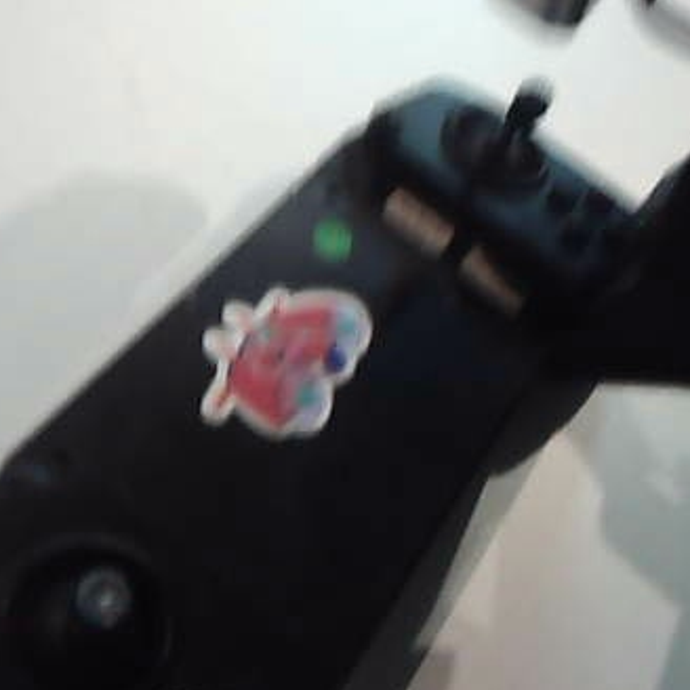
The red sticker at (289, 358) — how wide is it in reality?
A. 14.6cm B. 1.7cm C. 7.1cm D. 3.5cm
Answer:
D
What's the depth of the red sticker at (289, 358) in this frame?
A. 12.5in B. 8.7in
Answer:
B
